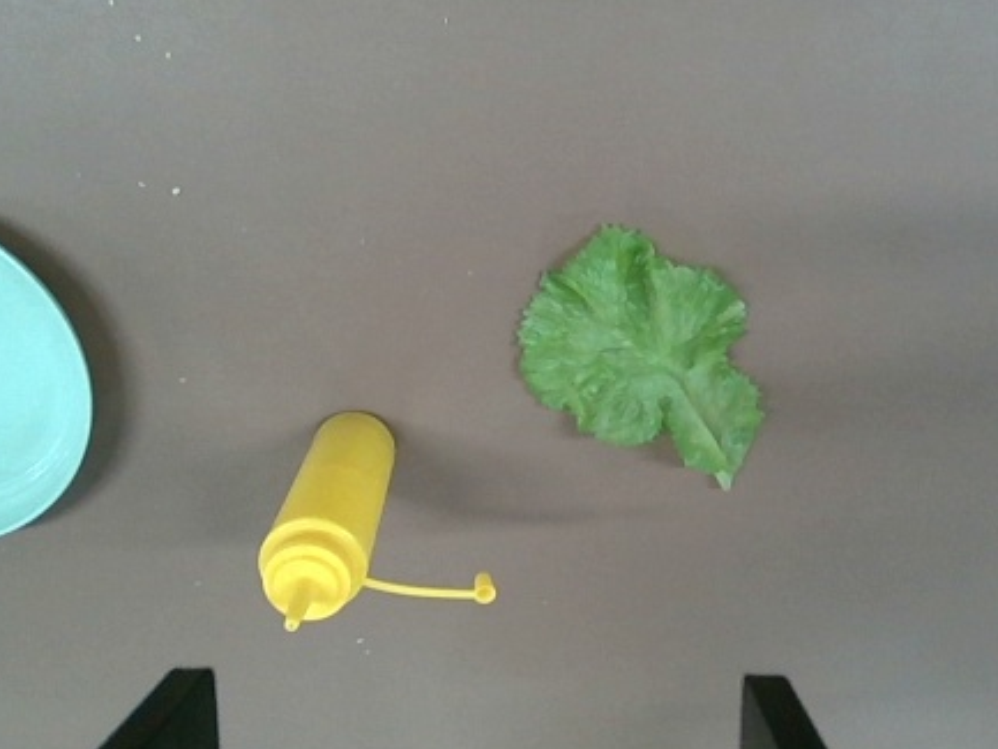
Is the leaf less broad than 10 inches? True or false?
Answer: true
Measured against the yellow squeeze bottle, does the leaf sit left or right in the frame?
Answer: right
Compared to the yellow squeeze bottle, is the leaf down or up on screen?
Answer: up
